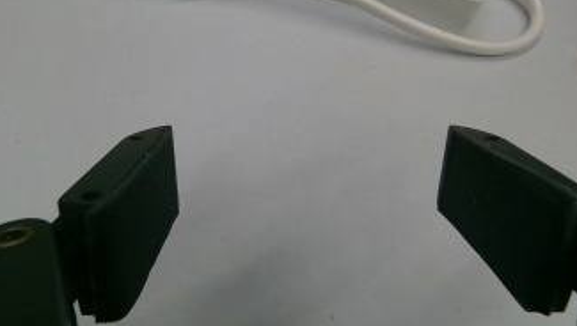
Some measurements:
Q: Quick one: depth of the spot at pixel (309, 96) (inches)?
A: The z-distance from the camera to the spot at pixel (309, 96) is 7.0 in.
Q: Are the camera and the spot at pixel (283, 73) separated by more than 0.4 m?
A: No.
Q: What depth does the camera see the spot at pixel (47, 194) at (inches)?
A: The range from the camera to the spot at pixel (47, 194) is 5.5 in.
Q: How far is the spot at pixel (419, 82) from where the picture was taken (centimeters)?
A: The estimated depth of the spot at pixel (419, 82) from the camera is 19.1 cm.
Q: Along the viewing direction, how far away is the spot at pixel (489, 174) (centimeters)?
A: The camera is separated from the spot at pixel (489, 174) by 8.8 cm.
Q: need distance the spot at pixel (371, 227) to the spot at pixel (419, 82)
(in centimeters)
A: The spot at pixel (371, 227) and the spot at pixel (419, 82) are 8.6 cm apart.
